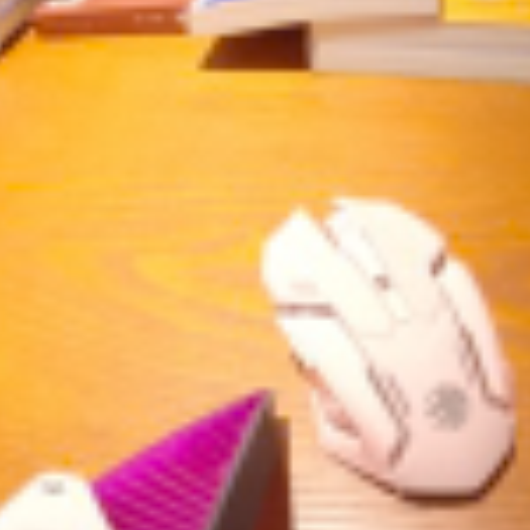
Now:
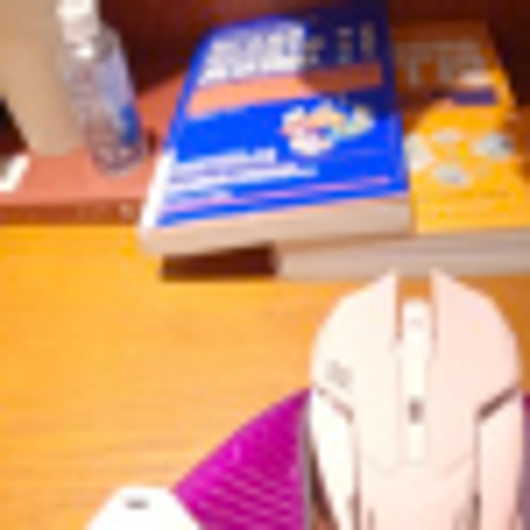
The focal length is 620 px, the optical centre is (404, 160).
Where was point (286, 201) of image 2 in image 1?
out of view
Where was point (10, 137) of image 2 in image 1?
out of view
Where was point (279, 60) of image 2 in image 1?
out of view
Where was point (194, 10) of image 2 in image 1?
out of view
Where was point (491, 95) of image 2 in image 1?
out of view
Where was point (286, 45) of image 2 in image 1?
out of view
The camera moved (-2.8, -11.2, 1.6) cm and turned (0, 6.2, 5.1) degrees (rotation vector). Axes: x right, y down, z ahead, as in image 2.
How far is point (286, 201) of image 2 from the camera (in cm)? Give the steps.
Same point in image 1: out of view, so can't triangulate
Depth ≈ 30.6 cm
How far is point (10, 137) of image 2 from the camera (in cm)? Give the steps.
Same point in image 1: out of view, so can't triangulate
Depth ≈ 39.5 cm
